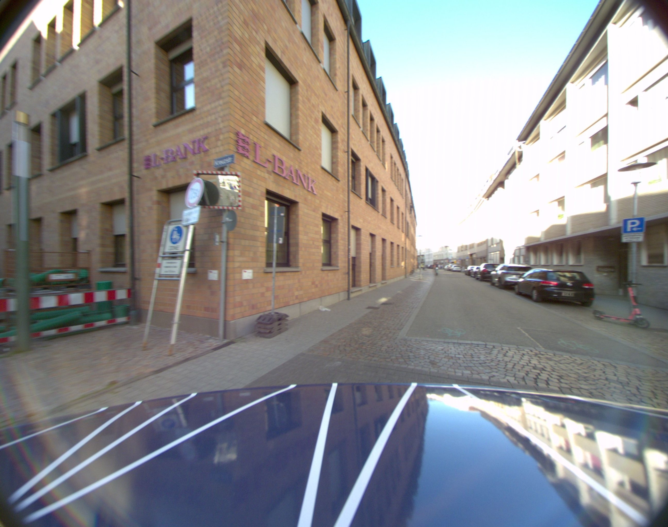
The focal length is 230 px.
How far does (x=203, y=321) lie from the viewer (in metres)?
5.16

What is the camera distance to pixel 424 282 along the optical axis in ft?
64.4

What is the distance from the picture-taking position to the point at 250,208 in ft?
17.8

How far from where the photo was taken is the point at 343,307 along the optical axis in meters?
9.23

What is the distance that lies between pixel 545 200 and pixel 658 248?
8827 millimetres

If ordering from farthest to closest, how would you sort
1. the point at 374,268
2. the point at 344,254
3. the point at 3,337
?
the point at 374,268, the point at 344,254, the point at 3,337

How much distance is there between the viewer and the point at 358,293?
1222cm

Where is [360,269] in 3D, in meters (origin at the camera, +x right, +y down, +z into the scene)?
(1.36, 0.15, 12.70)

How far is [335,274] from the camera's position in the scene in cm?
972

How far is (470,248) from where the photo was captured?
5257 centimetres

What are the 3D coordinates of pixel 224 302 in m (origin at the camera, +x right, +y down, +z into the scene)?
(-2.32, 0.76, 4.89)

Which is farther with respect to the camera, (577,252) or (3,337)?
(577,252)

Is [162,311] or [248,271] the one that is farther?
[162,311]

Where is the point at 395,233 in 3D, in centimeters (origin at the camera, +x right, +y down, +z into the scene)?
(537, -297, 2099)

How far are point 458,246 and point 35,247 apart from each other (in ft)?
240

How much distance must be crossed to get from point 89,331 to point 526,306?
13.7 meters

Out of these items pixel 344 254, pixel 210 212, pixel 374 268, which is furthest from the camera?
pixel 374 268

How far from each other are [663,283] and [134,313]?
1715cm

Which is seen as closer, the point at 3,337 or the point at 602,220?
the point at 3,337

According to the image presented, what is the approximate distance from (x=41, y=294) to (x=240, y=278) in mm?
4647

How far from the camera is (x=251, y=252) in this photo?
5482 mm

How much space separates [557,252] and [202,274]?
68.4 feet

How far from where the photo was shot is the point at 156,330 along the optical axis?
5979mm
